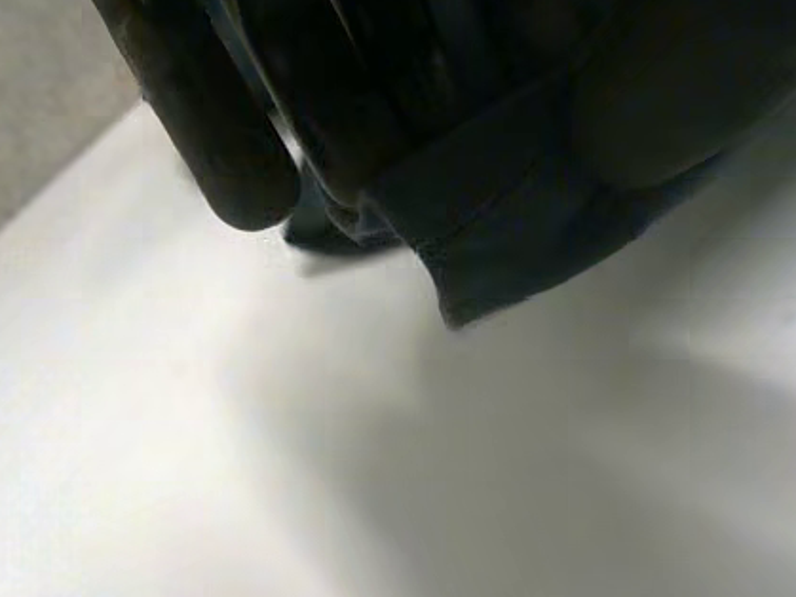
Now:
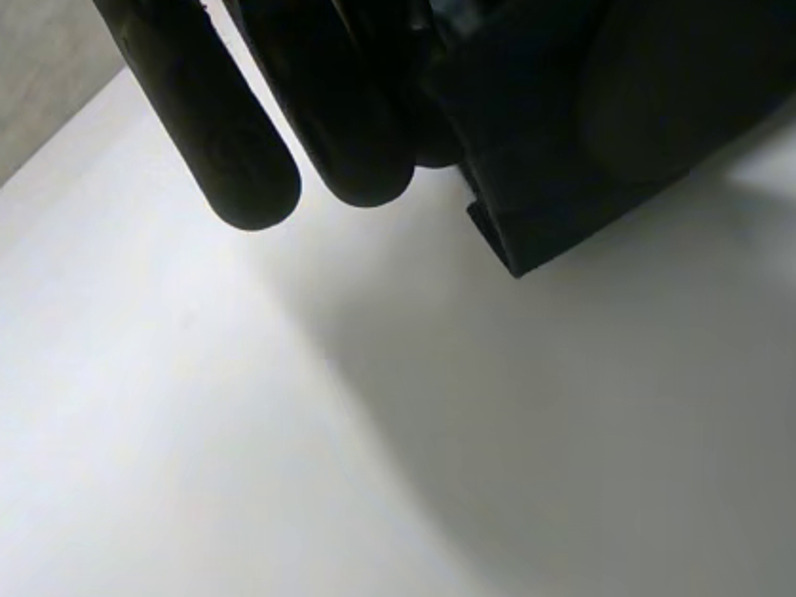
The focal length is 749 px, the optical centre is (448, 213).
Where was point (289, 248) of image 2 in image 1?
[262, 307]
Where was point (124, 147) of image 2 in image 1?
[83, 239]
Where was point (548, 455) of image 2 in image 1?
[473, 419]
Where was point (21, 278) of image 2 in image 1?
out of view
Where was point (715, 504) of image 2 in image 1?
[576, 428]
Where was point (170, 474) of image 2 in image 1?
[182, 484]
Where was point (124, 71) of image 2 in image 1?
[66, 171]
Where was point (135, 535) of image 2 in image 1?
[158, 532]
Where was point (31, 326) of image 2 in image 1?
[15, 398]
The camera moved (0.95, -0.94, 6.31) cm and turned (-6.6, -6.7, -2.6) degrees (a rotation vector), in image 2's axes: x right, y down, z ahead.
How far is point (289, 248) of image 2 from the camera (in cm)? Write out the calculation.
In image 1: (262, 307)
Lens distortion: small
Corrected for the turn = (262, 307) rotated by (6.6, 6.7, 2.6) degrees = (352, 213)
Parallax in x = 352 - 289 = 63 px
Pixels from centre = 352 - 448 = -96 px
Depth = (focal length * move right - pixels from centre * move ahead) / parallax = (749 * 0.95 - (-96) * 6.31) / 63 = (711.55 - (-605.76)) / 63 = 1317.31 / 63 = 20.9 cm
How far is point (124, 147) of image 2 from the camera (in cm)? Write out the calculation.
In image 1: (83, 239)
Lens distortion: small
Corrected for the turn = (83, 239) rotated by (6.6, 6.7, 2.6) degrees = (186, 139)
Parallax in x = 186 - 124 = 62 px
Pixels from centre = 186 - 448 = -262 px
Depth = (focal length * move right - pixels from centre * move ahead) / parallax = (749 * 0.95 - (-262) * 6.31) / 62 = (711.55 - (-1653.22)) / 62 = 2364.77 / 62 = 38.1 cm
